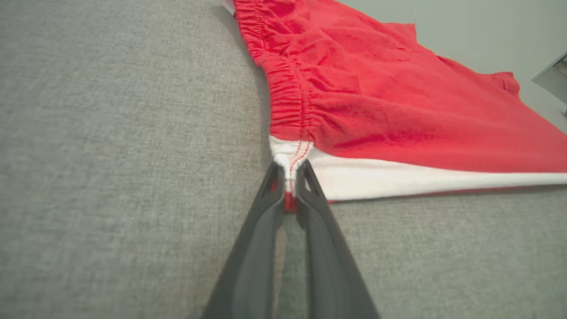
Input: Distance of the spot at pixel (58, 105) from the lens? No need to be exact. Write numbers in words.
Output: ten centimetres
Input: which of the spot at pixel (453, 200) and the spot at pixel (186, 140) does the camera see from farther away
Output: the spot at pixel (453, 200)
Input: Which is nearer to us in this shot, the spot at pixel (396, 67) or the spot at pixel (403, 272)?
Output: the spot at pixel (403, 272)
